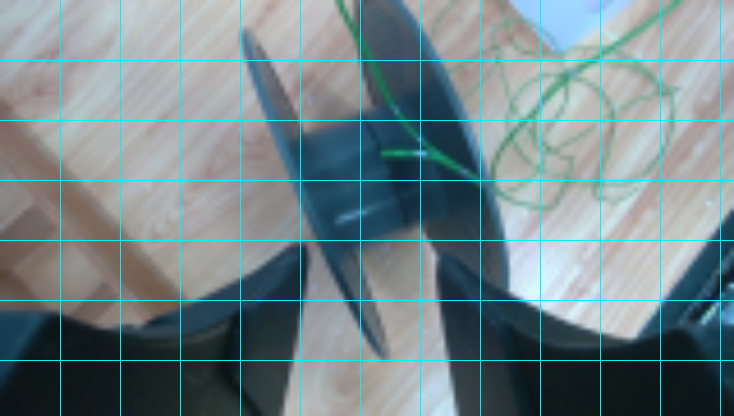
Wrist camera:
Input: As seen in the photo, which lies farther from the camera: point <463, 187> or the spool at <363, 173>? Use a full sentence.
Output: When point <463, 187> and the spool at <363, 173> are compared by camera distance, the farther is the spool at <363, 173>.
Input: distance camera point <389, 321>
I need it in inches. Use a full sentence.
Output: The camera is separated from point <389, 321> by 12.5 inches.
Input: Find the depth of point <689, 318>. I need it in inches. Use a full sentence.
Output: Seen from the camera, point <689, 318> lies at a depth of 12.7 inches.
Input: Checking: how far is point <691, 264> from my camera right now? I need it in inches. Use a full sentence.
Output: In camera coordinates, point <691, 264> has a depth of 12.7 inches.
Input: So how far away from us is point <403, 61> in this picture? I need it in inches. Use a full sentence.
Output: Point <403, 61> appears at a camera distance of 6.4 inches.
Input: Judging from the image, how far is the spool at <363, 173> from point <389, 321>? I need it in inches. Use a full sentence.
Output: A straight line from the spool at <363, 173> to point <389, 321> would be 6.7 inches long.
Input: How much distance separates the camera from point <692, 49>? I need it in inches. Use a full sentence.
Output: By my estimate, point <692, 49> is 13.6 inches from the camera.
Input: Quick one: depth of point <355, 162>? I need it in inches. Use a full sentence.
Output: In camera coordinates, point <355, 162> has a depth of 7.5 inches.
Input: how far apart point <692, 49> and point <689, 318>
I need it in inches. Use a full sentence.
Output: The vector from point <692, 49> to point <689, 318> has a length of 9.7 inches.
